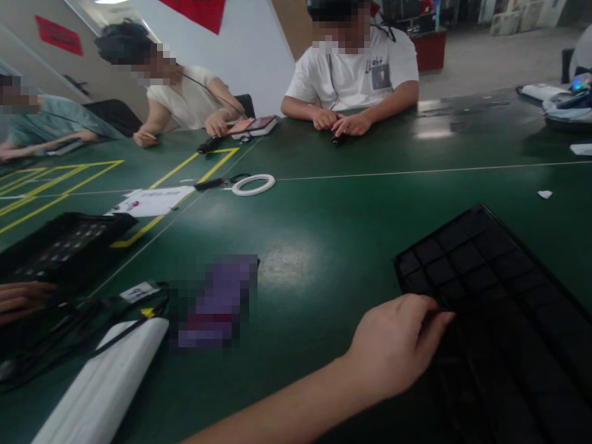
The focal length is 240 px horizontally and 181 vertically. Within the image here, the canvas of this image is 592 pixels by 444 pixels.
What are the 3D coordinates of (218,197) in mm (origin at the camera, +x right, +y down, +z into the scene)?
(-183, -84, 661)

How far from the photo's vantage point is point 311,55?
89.2 cm

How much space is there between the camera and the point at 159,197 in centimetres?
79.0

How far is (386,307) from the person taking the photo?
0.724 ft

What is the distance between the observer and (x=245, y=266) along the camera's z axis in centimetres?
44.1

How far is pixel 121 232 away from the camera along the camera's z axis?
2.063 ft

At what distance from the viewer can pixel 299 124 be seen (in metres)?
0.98

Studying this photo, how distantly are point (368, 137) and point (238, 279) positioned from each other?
623 millimetres

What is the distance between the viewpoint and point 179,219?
2.139 ft

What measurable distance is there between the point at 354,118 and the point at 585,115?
57.9 cm

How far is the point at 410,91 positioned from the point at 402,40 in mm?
232

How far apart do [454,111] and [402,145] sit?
32.5cm

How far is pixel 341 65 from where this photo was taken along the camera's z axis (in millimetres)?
873

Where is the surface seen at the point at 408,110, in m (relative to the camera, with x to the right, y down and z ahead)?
(0.404, -0.540, 0.755)

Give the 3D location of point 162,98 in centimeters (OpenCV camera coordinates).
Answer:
(-68.5, -88.4, 141.8)

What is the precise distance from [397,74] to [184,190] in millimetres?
914

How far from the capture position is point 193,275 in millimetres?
475
